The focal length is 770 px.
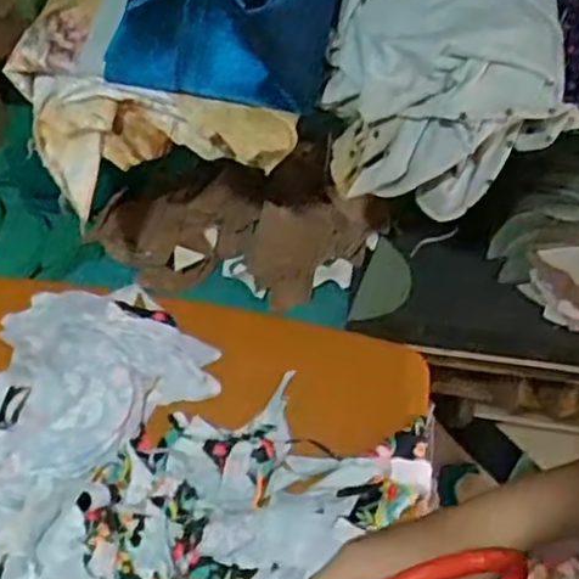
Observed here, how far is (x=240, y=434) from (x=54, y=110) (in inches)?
12.55

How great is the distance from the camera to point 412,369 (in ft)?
2.288

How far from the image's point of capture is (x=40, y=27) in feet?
2.096

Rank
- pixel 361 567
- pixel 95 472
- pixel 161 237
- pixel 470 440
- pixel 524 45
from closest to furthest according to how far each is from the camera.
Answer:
pixel 361 567 < pixel 524 45 < pixel 95 472 < pixel 161 237 < pixel 470 440

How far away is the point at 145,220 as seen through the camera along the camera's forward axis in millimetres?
873

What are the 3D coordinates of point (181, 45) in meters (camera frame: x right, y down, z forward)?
(-0.085, -0.193, 0.606)

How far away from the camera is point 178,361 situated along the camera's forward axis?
2.279 feet

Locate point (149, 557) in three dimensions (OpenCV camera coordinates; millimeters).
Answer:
(-105, 200, 585)

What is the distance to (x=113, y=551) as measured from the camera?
0.592 metres

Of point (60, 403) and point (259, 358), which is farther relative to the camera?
point (259, 358)

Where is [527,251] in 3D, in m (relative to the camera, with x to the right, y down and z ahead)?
(0.248, -0.040, 0.806)

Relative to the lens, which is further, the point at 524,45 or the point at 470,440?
the point at 470,440

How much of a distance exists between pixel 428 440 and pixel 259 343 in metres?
0.185

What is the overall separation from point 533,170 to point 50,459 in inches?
21.80

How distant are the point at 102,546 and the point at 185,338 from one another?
0.196m

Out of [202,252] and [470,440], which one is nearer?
[202,252]

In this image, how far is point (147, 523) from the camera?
597mm

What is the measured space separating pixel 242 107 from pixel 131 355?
24.1 centimetres

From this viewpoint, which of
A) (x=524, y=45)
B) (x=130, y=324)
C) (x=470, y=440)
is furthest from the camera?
(x=470, y=440)

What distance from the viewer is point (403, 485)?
60.4 centimetres

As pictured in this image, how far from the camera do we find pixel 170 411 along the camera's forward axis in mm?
673

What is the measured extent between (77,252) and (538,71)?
20.98 inches

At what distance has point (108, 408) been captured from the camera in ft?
2.154
